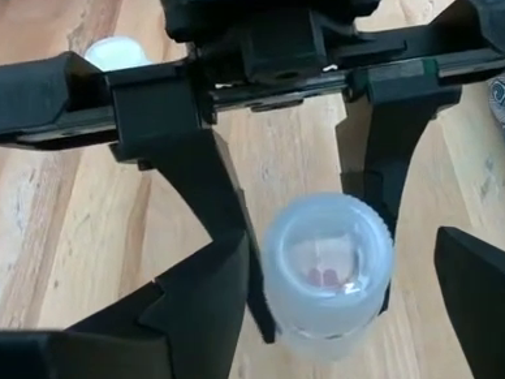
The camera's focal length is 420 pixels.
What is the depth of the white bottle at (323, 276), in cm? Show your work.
Real span ≈ 3.0 cm
Edges: (264, 276), (389, 276)
Apparent span = 389 − 264 = 125 px
Distance from the camera = focal length × real span ÷ apparent span = 420 × 3.0 ÷ 125 = 10.1 cm
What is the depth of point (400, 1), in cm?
35.7
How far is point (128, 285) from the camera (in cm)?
22.2
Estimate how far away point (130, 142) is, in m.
0.116
